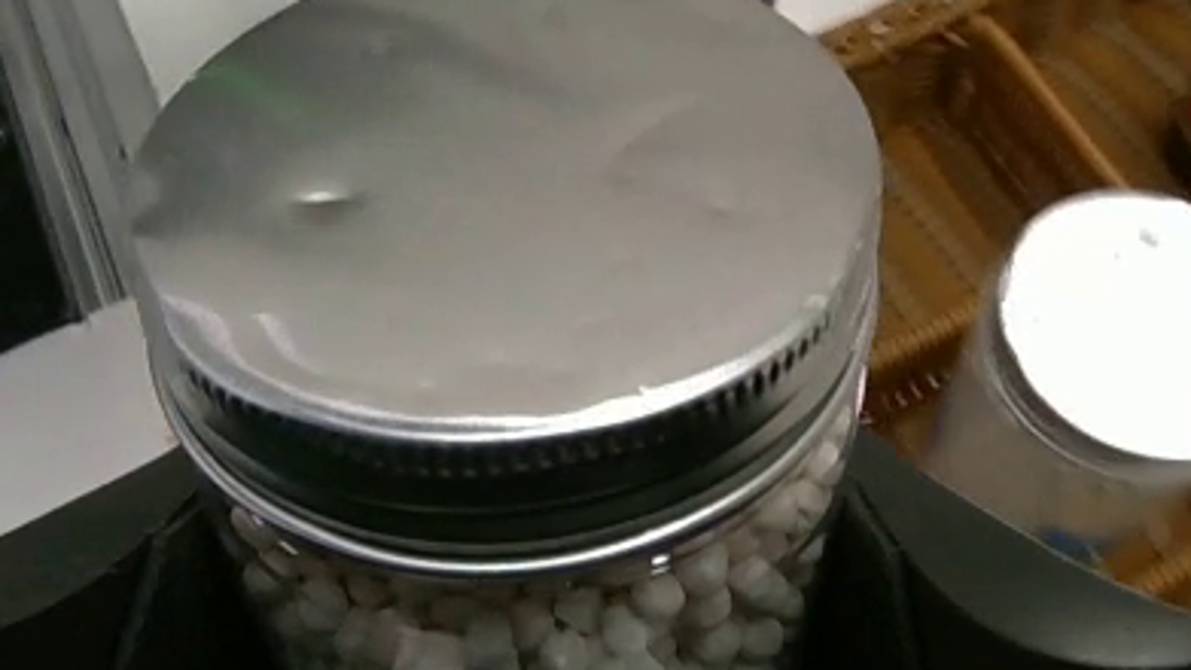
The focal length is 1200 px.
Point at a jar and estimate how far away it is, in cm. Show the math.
Position in the image: (504, 226)
Edges: (196, 461), (842, 461)
Size in the image = 842 - 196 = 646 px
Real size: about 4.7 cm
Depth = focal length * real size / size in the image = 1200 * 4.7 / 646 = 8.7 cm
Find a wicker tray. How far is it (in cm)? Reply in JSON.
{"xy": [1018, 80], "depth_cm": 37.3}
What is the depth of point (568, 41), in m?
0.10
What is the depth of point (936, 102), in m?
0.42
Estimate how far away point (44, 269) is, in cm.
44.3
